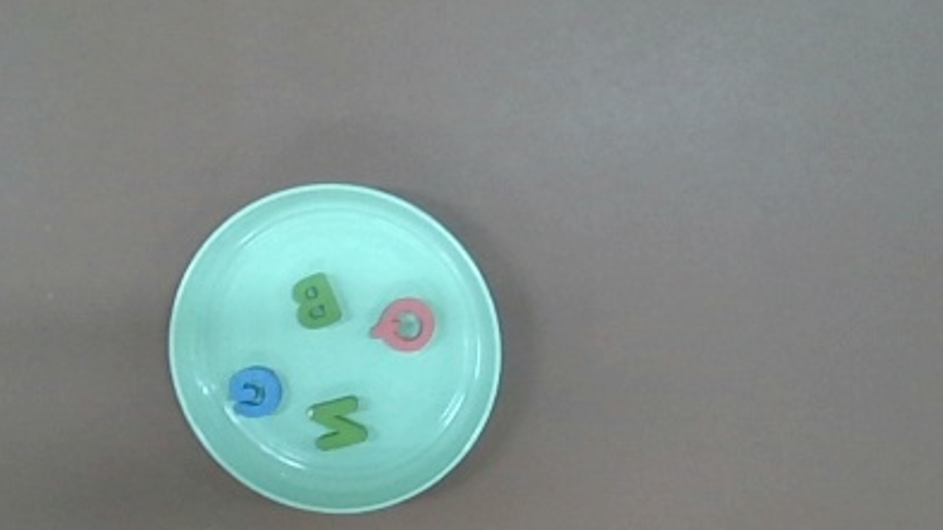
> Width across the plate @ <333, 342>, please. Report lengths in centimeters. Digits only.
19.7
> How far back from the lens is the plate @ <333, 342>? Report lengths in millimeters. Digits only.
568
